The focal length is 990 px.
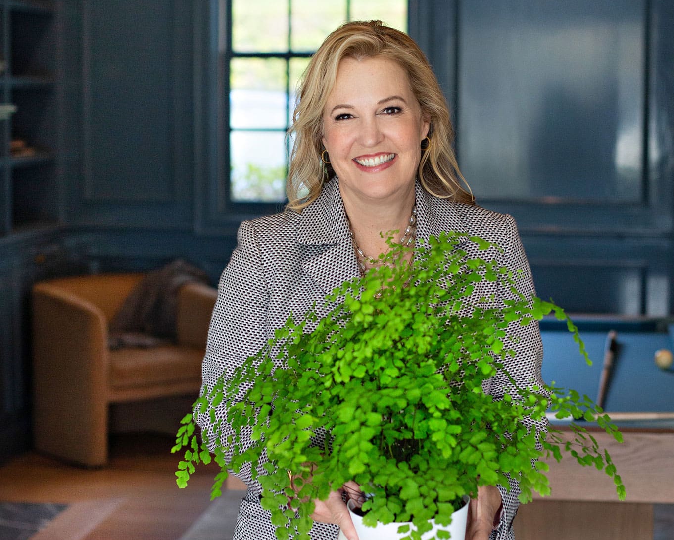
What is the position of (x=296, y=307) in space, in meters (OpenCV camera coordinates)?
(-0.06, 0.06, 1.58)

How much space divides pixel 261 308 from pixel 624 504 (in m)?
1.48

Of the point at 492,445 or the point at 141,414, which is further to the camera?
the point at 141,414

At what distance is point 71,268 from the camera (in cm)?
537

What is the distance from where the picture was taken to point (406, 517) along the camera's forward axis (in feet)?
3.40

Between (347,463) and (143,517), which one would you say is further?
(143,517)

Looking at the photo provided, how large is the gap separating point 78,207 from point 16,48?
2.95ft

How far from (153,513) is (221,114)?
7.68 ft

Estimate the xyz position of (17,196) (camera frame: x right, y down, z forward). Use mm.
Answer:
(-1724, -393, 5385)

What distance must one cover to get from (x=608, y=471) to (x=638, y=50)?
4.30m

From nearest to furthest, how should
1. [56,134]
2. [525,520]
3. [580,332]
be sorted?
[525,520], [580,332], [56,134]

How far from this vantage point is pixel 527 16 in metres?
5.09

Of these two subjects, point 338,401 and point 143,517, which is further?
point 143,517

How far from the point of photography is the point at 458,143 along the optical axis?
5207 mm

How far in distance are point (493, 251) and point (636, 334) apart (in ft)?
6.84

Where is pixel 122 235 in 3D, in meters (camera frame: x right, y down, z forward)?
(-1.19, -0.19, 5.51)

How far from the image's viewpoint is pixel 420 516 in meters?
1.01

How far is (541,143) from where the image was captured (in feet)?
16.9

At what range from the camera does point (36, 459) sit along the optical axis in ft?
15.3

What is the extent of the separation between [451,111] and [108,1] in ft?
6.37

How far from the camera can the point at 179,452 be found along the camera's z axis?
4.79 metres

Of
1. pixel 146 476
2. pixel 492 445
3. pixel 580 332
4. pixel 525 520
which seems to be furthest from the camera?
pixel 146 476

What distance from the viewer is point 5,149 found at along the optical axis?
467 cm
